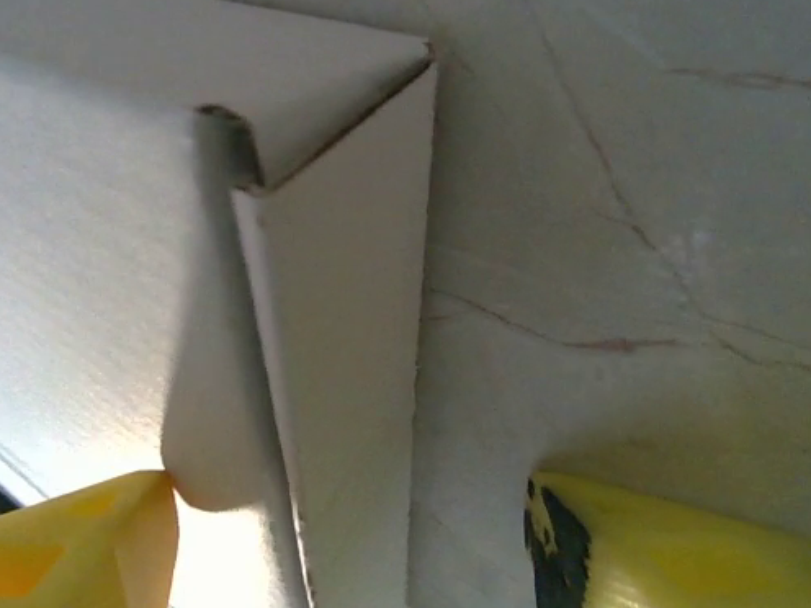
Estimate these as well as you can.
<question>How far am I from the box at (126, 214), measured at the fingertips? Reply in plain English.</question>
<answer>About 5.6 cm from the box.</answer>
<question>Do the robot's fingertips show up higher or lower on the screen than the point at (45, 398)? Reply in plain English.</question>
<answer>In the photo, the robot's fingertips appear lower than the point at (45, 398).</answer>
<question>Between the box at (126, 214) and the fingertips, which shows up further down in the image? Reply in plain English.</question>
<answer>The fingertips are further down in the image.</answer>
